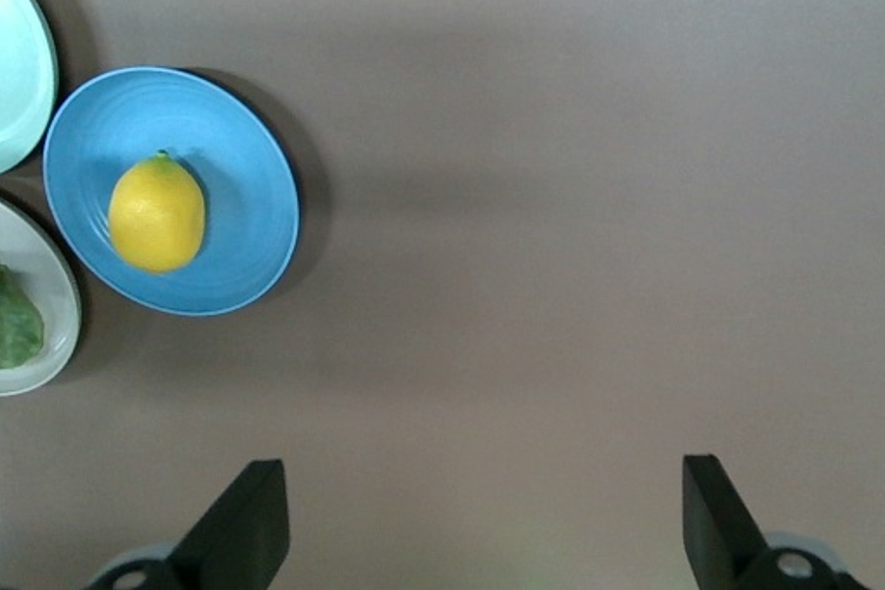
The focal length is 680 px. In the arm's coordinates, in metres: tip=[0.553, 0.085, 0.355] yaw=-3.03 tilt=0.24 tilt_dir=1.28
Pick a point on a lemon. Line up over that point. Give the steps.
Lemon: at (157, 207)
Where the gripper would land: (556, 142)
Error right in the image: about -0.282 m
Error up in the image: about -0.036 m
Image right, in the arm's axes = (cos(yaw), sin(yaw)) = (cos(-3.03), sin(-3.03)) = (-0.994, -0.111)
Image up, in the arm's axes = (-sin(yaw), cos(yaw)) = (0.111, -0.994)
Move = error right * image right + error up * image up = -0.282 * (-0.994, -0.111) + (-0.036) * (0.111, -0.994) = (0.276, 0.067) m
Goal = tip + move = (0.553, 0.085) + (0.276, 0.067) = (0.829, 0.152) m
Length of the move = sqrt(0.276^2 + 0.067^2) = 0.284 m
Already lined up (within 0.02 m)? 0.284 >= 0.02, so no
